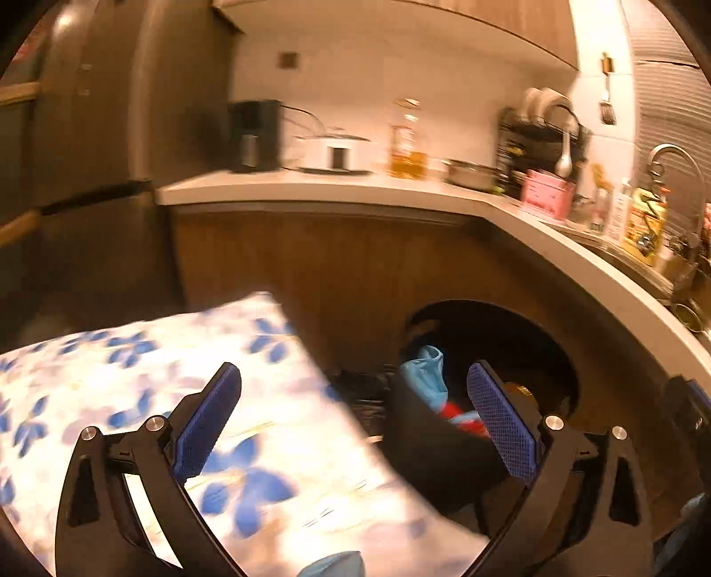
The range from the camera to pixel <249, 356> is 34.2 centimetres.
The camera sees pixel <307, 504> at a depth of 17.6 centimetres.
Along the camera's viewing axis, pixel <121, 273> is 63.9 centimetres out.
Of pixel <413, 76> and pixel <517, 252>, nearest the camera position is pixel <517, 252>.
